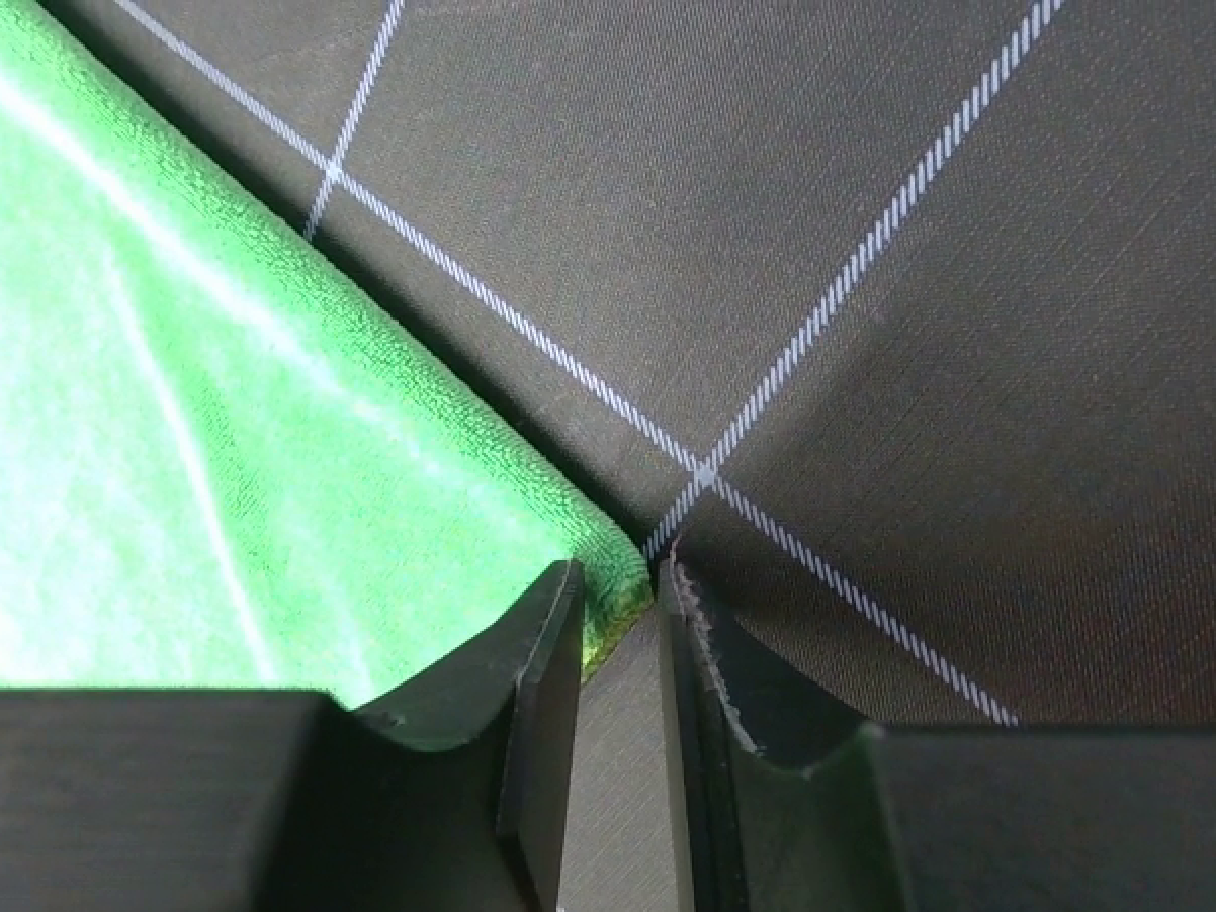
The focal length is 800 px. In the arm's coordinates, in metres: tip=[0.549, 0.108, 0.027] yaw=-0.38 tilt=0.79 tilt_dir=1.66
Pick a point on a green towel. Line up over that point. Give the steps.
Green towel: pixel (245, 490)
Going straight down, the gripper lands at: (622, 577)
Gap right in the picture ≈ -0.099 m
Gap up in the picture ≈ 0.009 m
Picture right, in the arm's axes = (cos(yaw), sin(yaw)) = (cos(-0.38), sin(-0.38)) = (0.929, -0.371)
Picture up, in the arm's axes = (-sin(yaw), cos(yaw)) = (0.371, 0.929)
Move = gap right × picture right + gap up × picture up = -0.099 × (0.929, -0.371) + 0.009 × (0.371, 0.929) = (-0.089, 0.045) m
New position = tip + move = (0.549, 0.108) + (-0.089, 0.045) = (0.460, 0.153) m
Length of the move = √((-0.089)² + 0.045²) = 0.100 m
Already lined up (within 0.02 m)? 0.100 ≥ 0.02, so no
